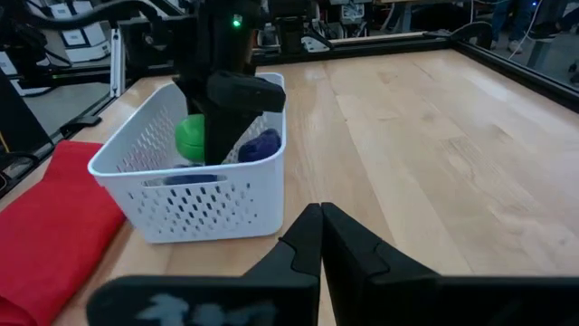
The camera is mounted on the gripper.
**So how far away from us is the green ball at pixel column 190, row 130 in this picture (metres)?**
Approximately 0.278m

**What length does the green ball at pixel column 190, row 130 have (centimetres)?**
Approximately 4.4cm

